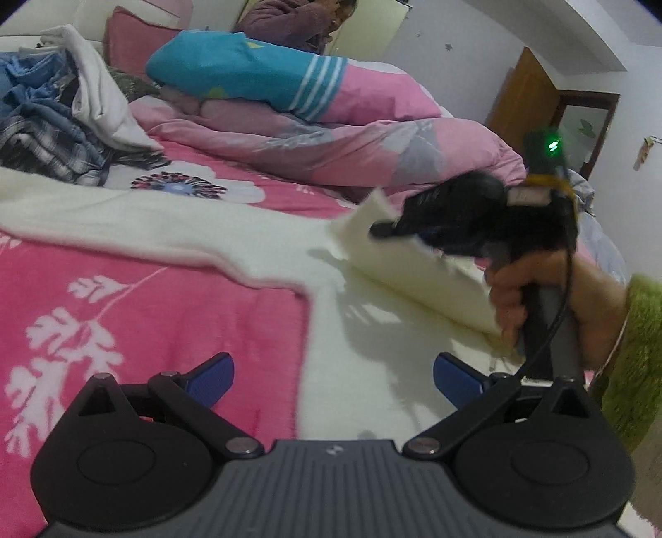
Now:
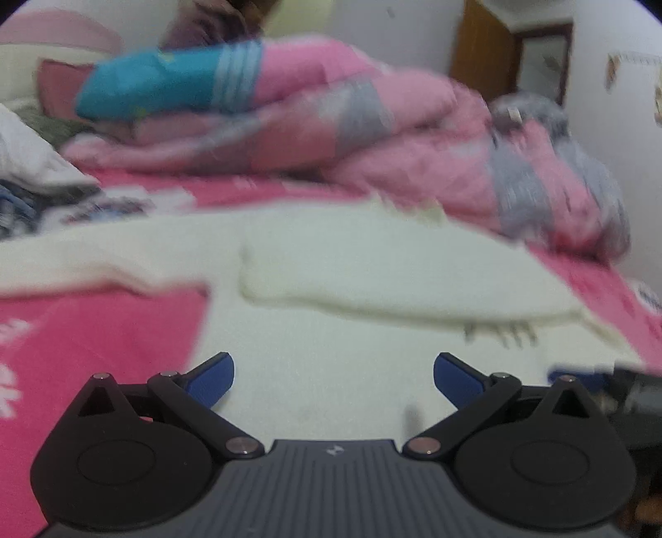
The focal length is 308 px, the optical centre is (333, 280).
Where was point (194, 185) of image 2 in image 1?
[260, 181]
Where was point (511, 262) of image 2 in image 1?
hidden
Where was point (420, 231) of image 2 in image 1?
hidden
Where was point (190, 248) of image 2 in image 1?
[278, 247]
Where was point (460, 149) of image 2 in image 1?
hidden
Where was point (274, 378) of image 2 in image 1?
[370, 375]
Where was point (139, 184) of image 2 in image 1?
[205, 164]
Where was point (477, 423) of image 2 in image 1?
on the gripper
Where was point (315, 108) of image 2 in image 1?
[381, 138]
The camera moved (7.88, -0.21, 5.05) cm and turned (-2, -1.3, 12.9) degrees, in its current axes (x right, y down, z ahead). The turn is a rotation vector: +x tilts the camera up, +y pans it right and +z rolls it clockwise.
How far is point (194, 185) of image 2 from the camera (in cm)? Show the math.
In image 1: (260, 181)
Lens distortion: too large to triangulate
Depth ≈ 46.5 cm
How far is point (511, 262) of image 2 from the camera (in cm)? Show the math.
In image 1: hidden, so can't triangulate
Depth ≈ 37.7 cm
